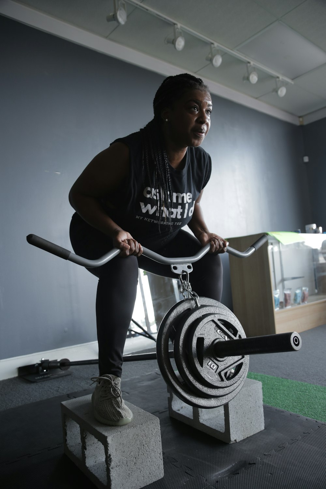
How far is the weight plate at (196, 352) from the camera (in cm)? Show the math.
Endpoints: (200, 297), (200, 408)
Physical span ~ 29.2 cm
Span in the image = 408 - 297 = 111 px
Focal length ~ 360 px
Depth = focal length * physical span / span in the image = 360 * 29.2 / 111 = 94.7 cm
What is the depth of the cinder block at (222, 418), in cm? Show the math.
Endpoints: (169, 415), (263, 405)
Physical span ~ 33.3 cm
Span in the image = sqrt((263 - 169)**2 + (415 - 405)**2) = 95 px
Depth = focal length * physical span / span in the image = 360 * 33.3 / 95 = 126.2 cm
